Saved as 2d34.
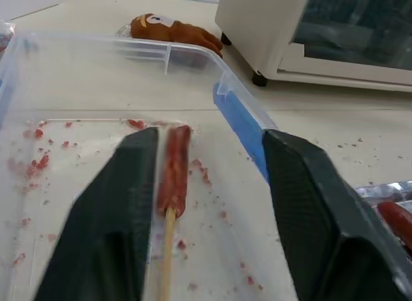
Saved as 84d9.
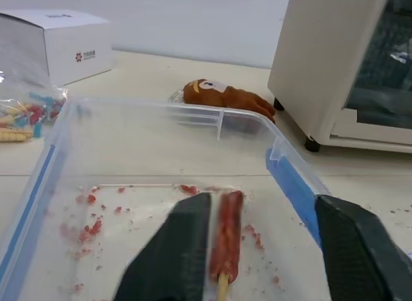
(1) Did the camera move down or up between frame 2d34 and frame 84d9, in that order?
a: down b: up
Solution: b
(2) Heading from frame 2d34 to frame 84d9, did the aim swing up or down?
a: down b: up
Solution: b
